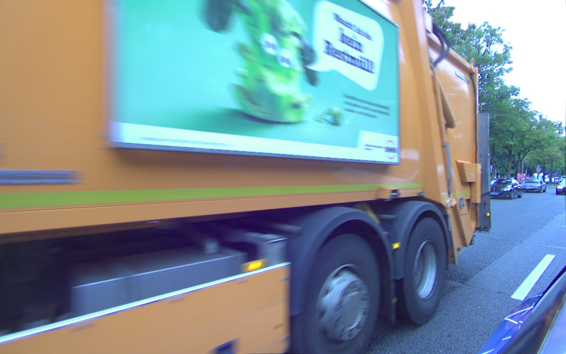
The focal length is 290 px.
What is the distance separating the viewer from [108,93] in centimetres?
106

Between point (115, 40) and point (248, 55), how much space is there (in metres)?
0.52

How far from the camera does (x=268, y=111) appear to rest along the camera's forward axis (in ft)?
5.10

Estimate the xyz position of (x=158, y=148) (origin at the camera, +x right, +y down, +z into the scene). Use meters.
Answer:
(-0.56, -0.11, 1.36)

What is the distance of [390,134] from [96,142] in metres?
2.23

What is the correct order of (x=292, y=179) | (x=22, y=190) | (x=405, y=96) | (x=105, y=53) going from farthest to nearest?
(x=405, y=96)
(x=292, y=179)
(x=105, y=53)
(x=22, y=190)

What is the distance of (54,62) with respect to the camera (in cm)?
101

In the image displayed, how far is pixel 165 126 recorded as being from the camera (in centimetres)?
111

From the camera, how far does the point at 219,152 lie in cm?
126

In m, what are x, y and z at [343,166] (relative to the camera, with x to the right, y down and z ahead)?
(0.49, -0.05, 2.22)

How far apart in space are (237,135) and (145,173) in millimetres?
515

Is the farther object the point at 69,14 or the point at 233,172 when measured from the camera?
the point at 233,172

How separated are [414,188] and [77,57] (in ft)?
9.88

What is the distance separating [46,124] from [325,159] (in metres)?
1.53

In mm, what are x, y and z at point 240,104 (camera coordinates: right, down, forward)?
(-205, -357, 1569)

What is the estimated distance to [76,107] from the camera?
39.8 inches

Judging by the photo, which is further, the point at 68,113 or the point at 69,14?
the point at 69,14

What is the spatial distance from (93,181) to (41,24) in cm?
59

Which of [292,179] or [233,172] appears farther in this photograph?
[292,179]

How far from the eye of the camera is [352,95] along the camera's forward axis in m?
2.07

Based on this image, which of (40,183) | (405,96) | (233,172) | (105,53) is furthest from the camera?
(405,96)

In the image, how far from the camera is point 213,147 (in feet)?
4.19

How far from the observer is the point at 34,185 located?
1.05m
